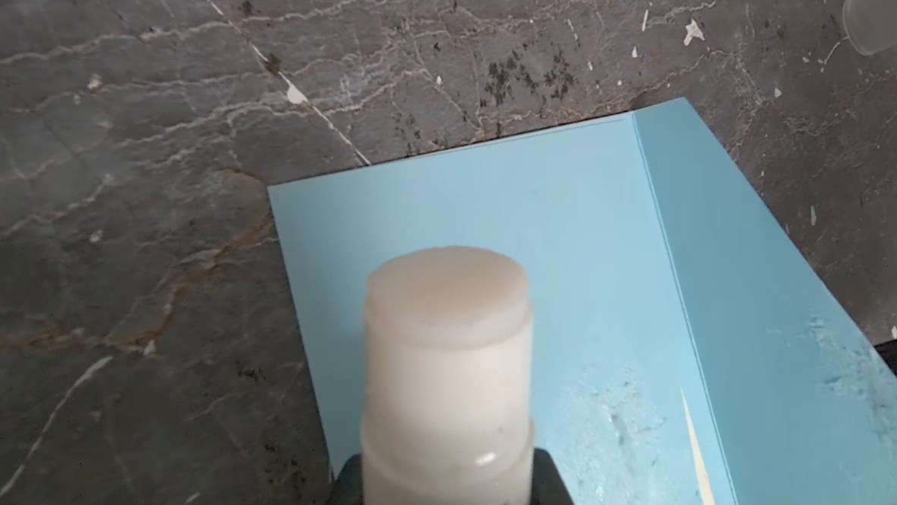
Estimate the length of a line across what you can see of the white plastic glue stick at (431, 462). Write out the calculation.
Physical size ≈ 2.3 cm
Endpoints: (361, 462), (534, 462)
Size in pixels = 534 - 361 = 173 px
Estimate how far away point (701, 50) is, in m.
0.178
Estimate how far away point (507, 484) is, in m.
0.066
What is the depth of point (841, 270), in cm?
19.4
